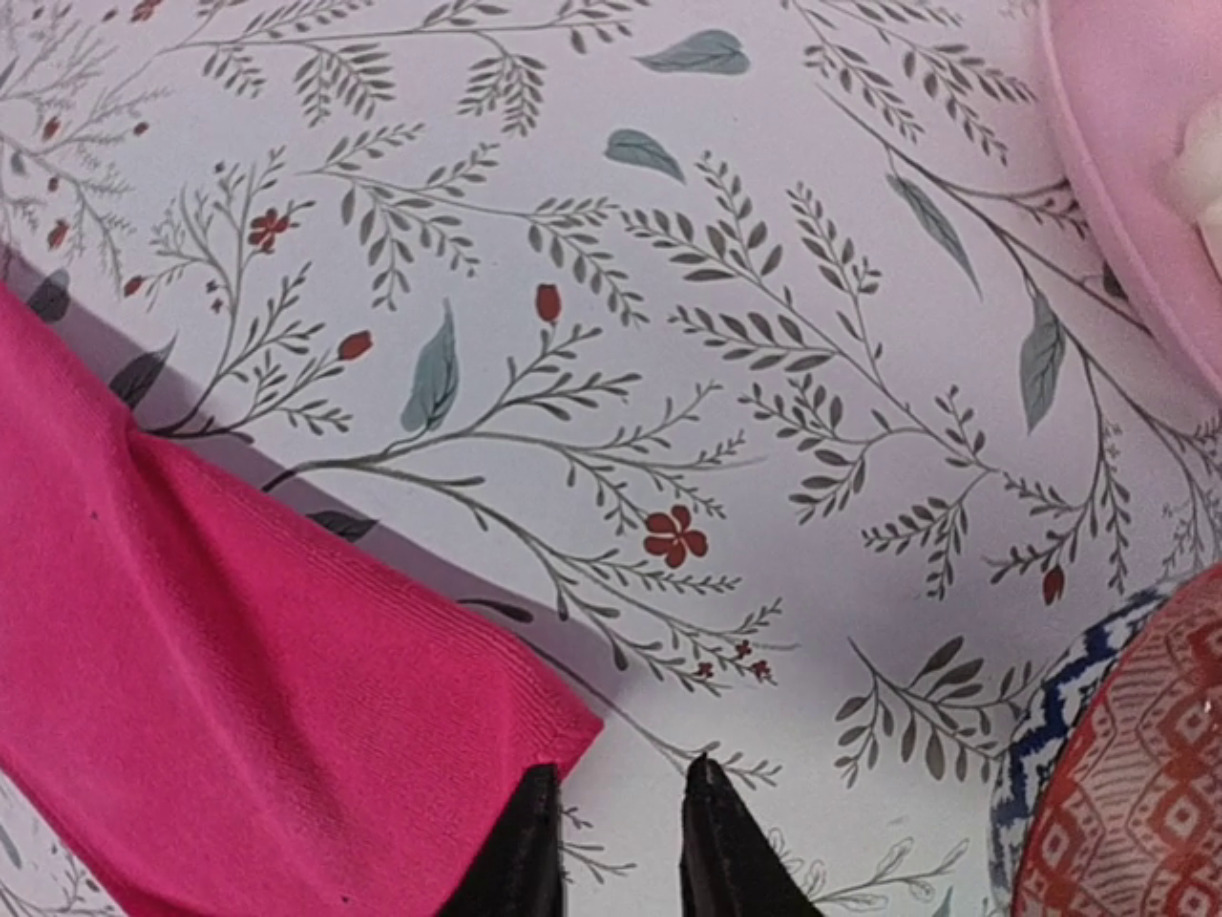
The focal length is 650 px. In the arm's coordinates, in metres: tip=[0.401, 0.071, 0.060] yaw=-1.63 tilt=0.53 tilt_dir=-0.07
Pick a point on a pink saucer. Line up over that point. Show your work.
Pink saucer: pixel (1127, 85)
Where the gripper would land: (621, 697)
Gap right in the image ~ 0.185 m
Gap up in the image ~ 0.182 m
Image right, in the arm's axes = (cos(yaw), sin(yaw)) = (cos(-1.63), sin(-1.63)) = (-0.059, -0.998)
Image up, in the arm's axes = (-sin(yaw), cos(yaw)) = (0.998, -0.059)
Move = gap right * image right + gap up * image up = 0.185 * (-0.059, -0.998) + 0.182 * (0.998, -0.059) = (0.171, -0.195) m
Goal = tip + move = (0.401, 0.071) + (0.171, -0.195) = (0.572, -0.124) m
Distance to move = sqrt(0.171**2 + (-0.195)**2) = 0.259 m
Already lined up (within 0.02 m)? 0.259 >= 0.02, so no
